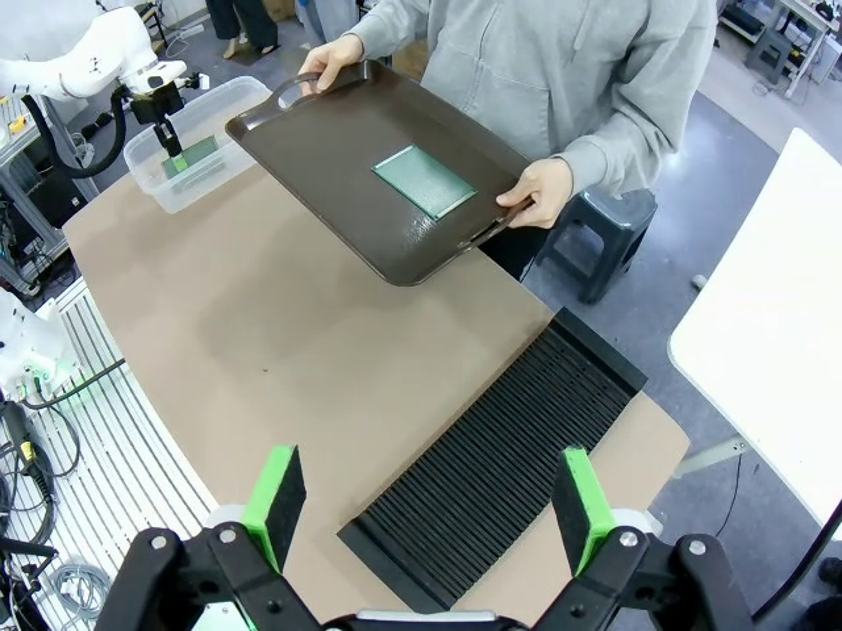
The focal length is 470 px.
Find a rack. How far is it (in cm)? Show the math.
Location: (500, 460)
Edge pixels: (455, 421), (543, 509)
Span in pixels = √((543 - 455)² + (509 - 421)²) = 124 px
True span ≈ 18.0 cm
Distance = focal length × true span / span in pixels = 470 × 18.0 / 124 = 68.2 cm
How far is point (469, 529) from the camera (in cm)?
60.5
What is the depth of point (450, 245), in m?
0.57
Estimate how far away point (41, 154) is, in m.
1.69
